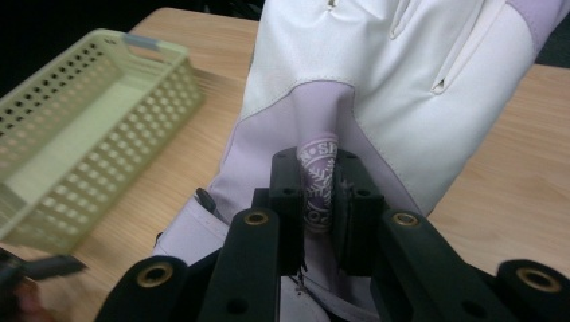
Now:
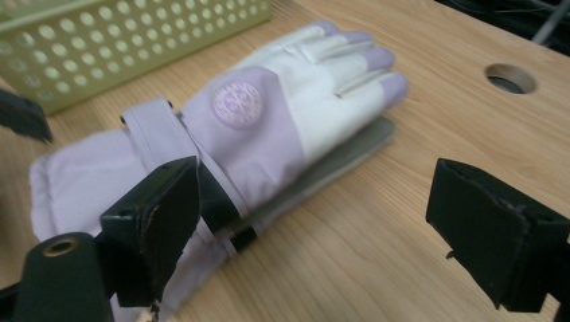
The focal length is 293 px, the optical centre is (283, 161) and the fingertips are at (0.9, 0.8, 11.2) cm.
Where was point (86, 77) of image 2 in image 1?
[86, 214]
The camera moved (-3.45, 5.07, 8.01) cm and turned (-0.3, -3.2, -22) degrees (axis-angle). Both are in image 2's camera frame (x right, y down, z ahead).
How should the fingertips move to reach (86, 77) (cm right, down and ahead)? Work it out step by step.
Same point in image 1: (86, 214)
Lens distortion: small
Without the rotation = (86, 214) rotated by (0.3, 3.2, 22) degrees = (104, 139)
Parallax in y = 139 - 77 = 62 px
Pixels from centre = 139 - 161 = -22 px
Depth = (focal length * move down - pixels from centre * move ahead) / parallax = (293 * 5.07 - (-22) * 8.01) / 62 = (1485.51 - (-176.22)) / 62 = 1661.73 / 62 = 26.8 cm
Right of the camera: about -18.2 cm
Down from the camera: about -7.9 cm
Offset = (right, down, depth) - fingertips = (-18.2, -7.9, 26.8) - (0.9, 0.8, 11.2) = (-19.1, -8.7, 15.6) cm
Between the fingers? no
